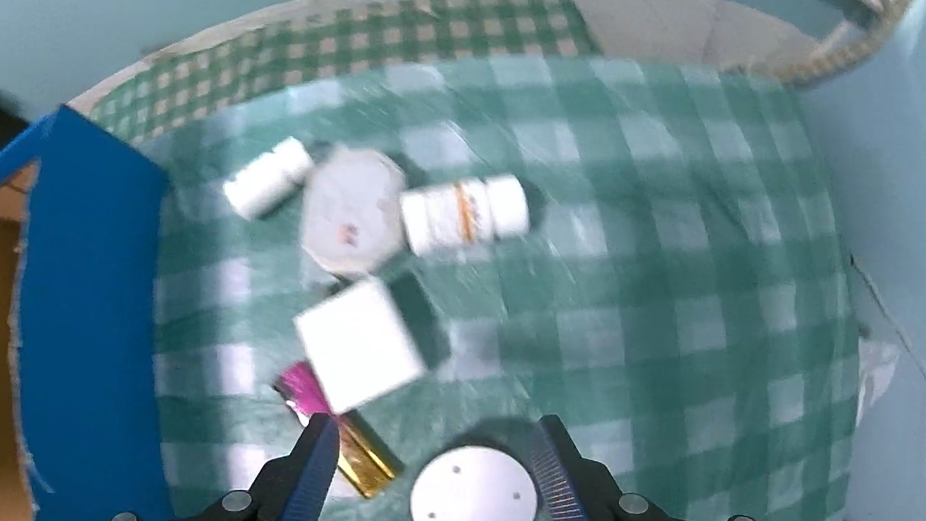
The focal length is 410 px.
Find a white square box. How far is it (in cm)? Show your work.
Position in the image: (363, 347)
Edge pixels: (335, 295), (384, 395)
Apparent size = sqrt((384 - 335)**2 + (395 - 295)**2) = 111 px
Physical size ~ 5.2 cm
Depth = focal length * physical size / apparent size = 410 * 5.2 / 111 = 19.2 cm
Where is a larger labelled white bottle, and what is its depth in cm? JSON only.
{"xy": [465, 214], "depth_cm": 18.1}
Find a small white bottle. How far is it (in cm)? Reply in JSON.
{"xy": [267, 178], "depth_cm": 19.8}
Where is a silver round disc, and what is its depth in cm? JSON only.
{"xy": [475, 503], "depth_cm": 17.0}
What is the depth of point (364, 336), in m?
0.183
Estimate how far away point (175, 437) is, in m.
0.213
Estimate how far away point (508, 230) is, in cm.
18.7
